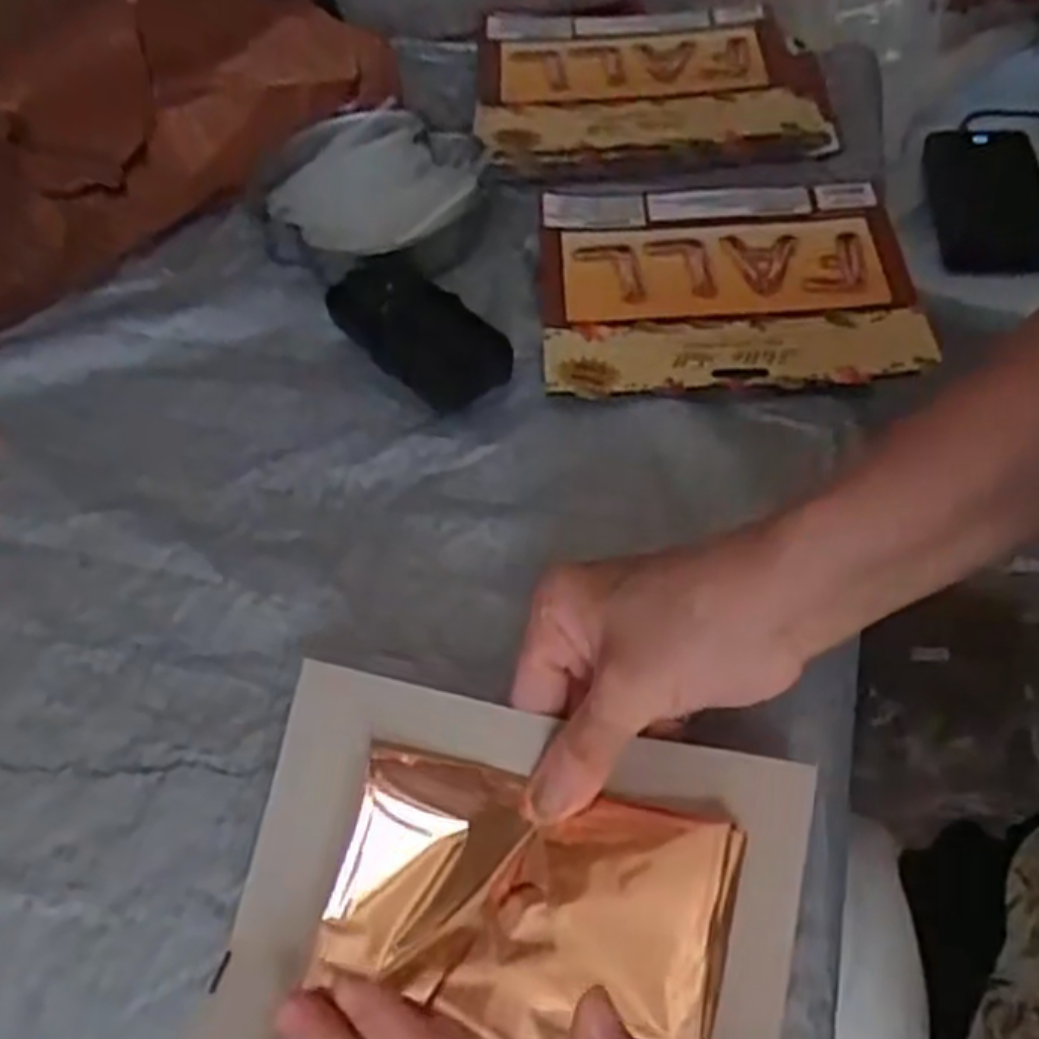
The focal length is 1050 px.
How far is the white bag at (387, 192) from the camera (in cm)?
61.7
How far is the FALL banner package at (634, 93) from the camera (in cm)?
67.5
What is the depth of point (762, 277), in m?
0.557
